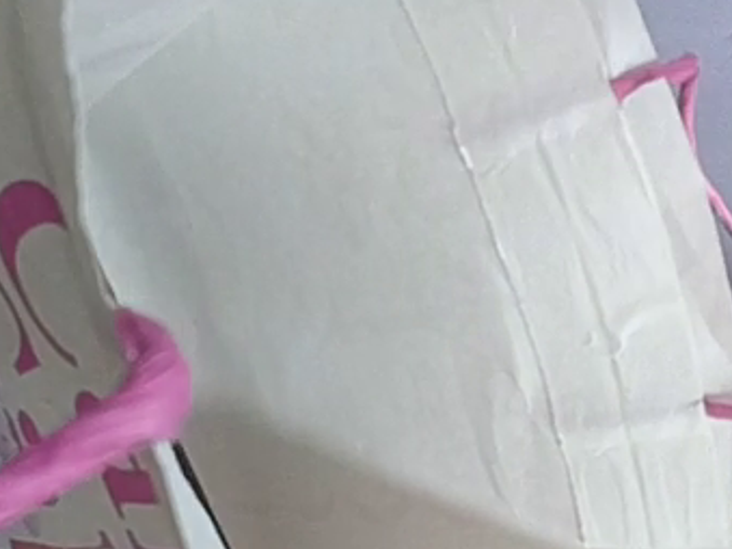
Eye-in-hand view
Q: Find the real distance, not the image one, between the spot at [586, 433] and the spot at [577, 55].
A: approximately 8.8 centimetres
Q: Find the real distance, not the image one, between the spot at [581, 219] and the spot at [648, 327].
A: approximately 2.8 centimetres
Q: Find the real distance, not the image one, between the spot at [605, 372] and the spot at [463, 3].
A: approximately 8.8 centimetres
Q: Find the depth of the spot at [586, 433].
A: approximately 16.9 centimetres
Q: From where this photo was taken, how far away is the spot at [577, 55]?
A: approximately 14.2 centimetres
